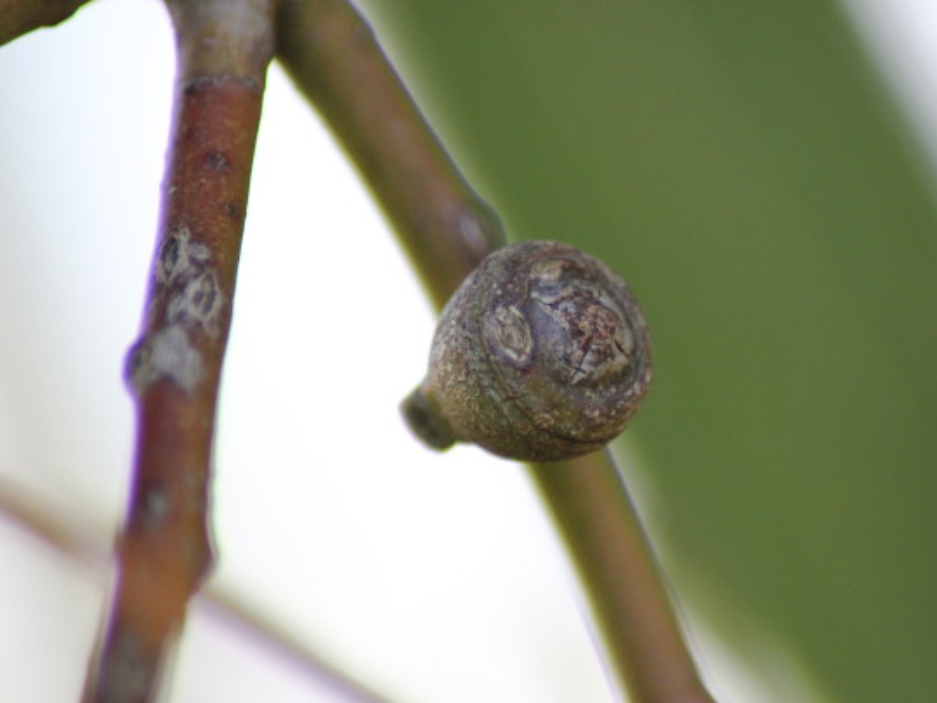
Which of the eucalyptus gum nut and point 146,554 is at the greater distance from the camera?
It would be the eucalyptus gum nut.
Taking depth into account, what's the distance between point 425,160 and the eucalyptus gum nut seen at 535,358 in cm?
roughly 1.6 cm
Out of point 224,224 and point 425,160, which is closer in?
That would be point 224,224.
